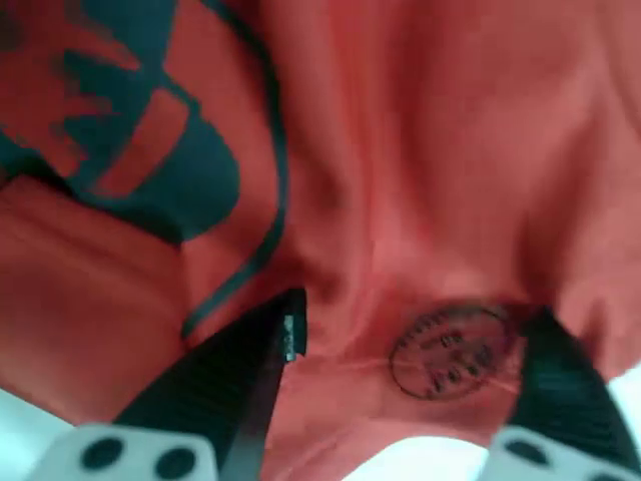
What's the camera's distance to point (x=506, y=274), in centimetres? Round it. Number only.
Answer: 12
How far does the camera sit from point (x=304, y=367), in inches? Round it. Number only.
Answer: 6
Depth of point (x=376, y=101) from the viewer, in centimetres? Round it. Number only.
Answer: 11
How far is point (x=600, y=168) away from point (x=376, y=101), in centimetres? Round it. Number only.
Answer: 5
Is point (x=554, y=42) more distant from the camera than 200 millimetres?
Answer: no
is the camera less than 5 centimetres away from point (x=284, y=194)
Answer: no
